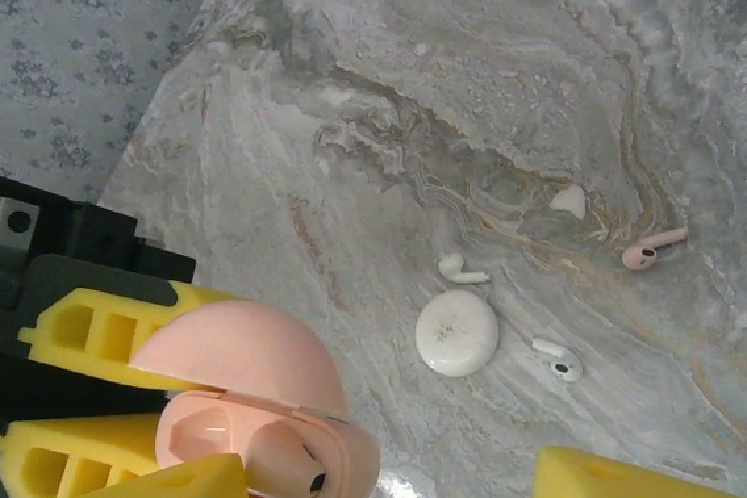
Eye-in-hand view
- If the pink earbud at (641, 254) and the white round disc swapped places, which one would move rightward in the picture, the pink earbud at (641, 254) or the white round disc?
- the white round disc
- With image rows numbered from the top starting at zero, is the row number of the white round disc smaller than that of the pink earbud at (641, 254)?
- no
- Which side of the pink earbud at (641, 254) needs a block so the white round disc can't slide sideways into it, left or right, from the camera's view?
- left
